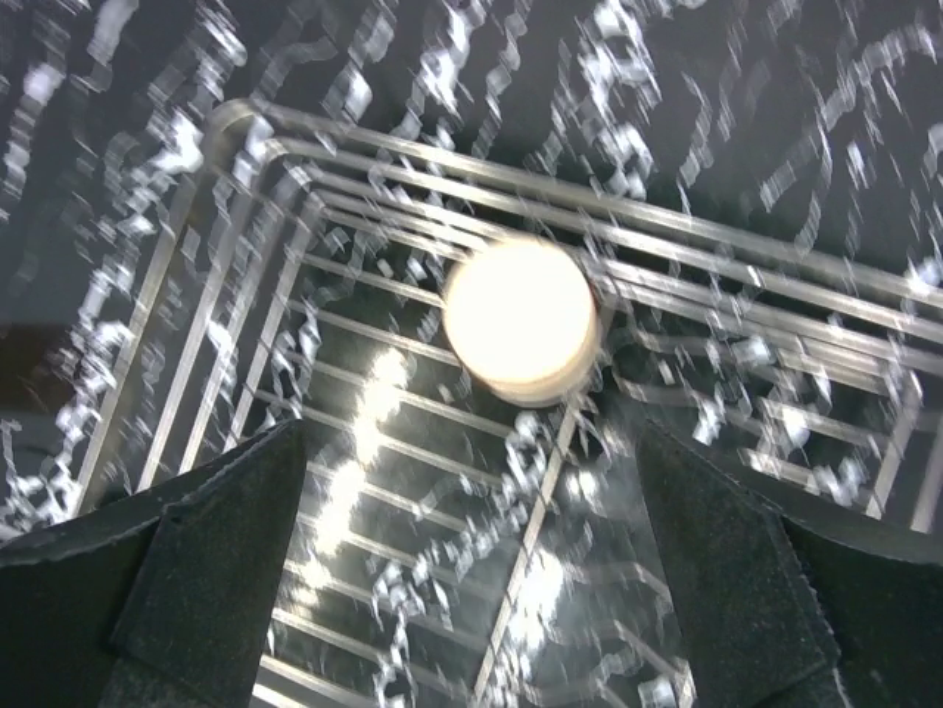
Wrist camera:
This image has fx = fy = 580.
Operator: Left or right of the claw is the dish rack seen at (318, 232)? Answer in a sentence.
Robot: Relative to my fingers, the dish rack seen at (318, 232) is on my left.
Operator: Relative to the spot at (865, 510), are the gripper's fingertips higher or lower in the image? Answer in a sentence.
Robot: The gripper's fingertips are higher in the image.
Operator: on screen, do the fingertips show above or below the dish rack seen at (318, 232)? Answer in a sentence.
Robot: The fingertips appear below the dish rack seen at (318, 232) in the camera image.
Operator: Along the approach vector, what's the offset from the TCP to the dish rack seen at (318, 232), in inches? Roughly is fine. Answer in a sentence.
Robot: In the pointing direction, the distance still to close between the jaws and the dish rack seen at (318, 232) is 9 in.
